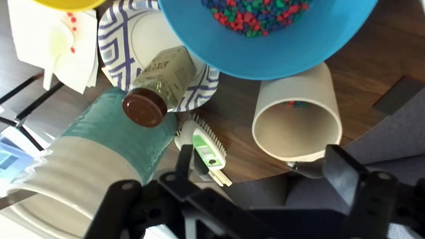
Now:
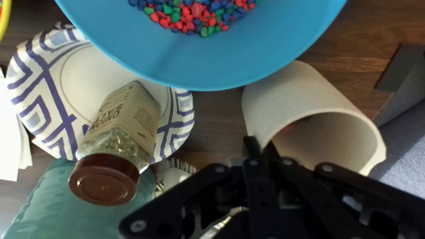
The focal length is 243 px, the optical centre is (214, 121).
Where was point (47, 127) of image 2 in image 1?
[115, 62]
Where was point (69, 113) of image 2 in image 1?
[131, 56]
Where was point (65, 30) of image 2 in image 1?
[146, 0]
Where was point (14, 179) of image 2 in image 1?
[81, 92]
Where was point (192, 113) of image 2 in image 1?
[216, 81]
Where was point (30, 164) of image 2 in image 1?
[94, 85]
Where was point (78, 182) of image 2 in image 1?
[128, 103]
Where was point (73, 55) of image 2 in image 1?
[145, 16]
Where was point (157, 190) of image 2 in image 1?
[176, 134]
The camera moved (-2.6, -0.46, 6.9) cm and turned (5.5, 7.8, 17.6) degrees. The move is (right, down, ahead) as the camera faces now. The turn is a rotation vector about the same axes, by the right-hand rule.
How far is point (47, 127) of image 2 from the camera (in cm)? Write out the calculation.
In image 1: (115, 62)
Lens distortion: small
Corrected for the turn = (115, 62) rotated by (-5.5, -7.8, -17.6) degrees = (65, 122)
Shift in x = 65 - 47 = 18 px
Pixels from centre = 65 - 214 = -149 px
Depth = (focal length * move right - pixels from centre * move ahead) / shift = (243 * (-2.6) - (-149) * 6.9) / 18 = (-631.8 - (-1028.1)) / 18 = 396.3 / 18 = 22.0 cm
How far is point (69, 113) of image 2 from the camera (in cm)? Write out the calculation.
In image 1: (131, 56)
Lens distortion: small
Corrected for the turn = (131, 56) rotated by (-5.5, -7.8, -17.6) degrees = (81, 111)
Shift in x = 81 - 69 = 12 px
Pixels from centre = 81 - 214 = -133 px
Depth = (focal length * move right - pixels from centre * move ahead) / shift = (243 * (-2.6) - (-133) * 6.9) / 12 = (-631.8 - (-917.7)) / 12 = 285.9 / 12 = 23.8 cm
